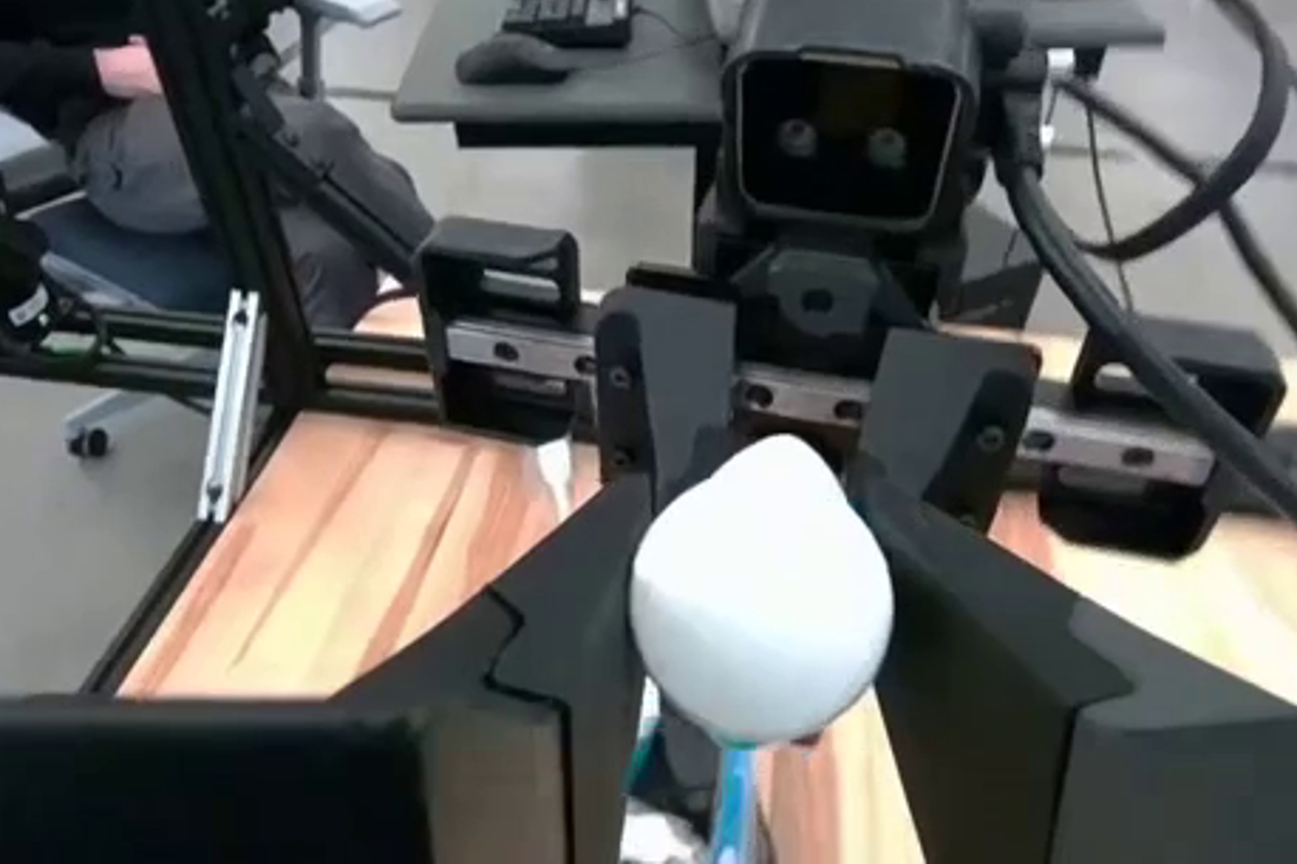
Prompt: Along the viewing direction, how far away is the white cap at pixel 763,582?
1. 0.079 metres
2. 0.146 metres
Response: 1

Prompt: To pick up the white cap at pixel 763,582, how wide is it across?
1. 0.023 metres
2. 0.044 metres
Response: 1

